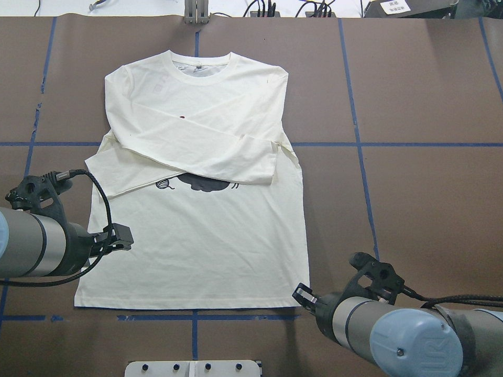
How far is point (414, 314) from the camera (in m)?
0.395
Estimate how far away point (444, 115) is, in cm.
93.5
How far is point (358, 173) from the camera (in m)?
0.875
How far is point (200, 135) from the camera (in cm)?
90.2
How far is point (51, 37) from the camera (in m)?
1.016
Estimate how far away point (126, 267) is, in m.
0.788
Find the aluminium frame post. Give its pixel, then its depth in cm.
(196, 11), 98.9 cm
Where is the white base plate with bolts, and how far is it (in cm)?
(223, 368), 71.0 cm
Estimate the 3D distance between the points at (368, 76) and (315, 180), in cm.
35.0
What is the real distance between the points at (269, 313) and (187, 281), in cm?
18.3
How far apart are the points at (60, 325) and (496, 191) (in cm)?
102.6
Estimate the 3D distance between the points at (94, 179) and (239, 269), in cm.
39.1
